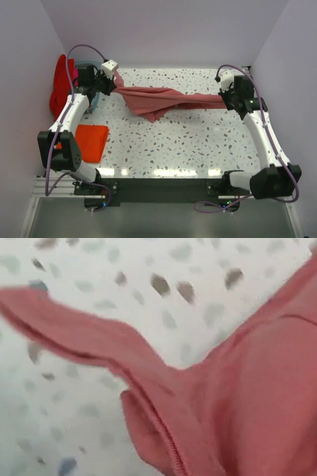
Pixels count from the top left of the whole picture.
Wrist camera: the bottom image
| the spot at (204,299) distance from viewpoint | 14.8 in |
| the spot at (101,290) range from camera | 15.6 in |
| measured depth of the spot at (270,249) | 14.8 in |
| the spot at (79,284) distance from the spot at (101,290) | 0.8 in |
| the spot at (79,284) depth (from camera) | 15.8 in |
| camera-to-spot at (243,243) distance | 15.1 in |
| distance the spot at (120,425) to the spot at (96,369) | 2.0 in |
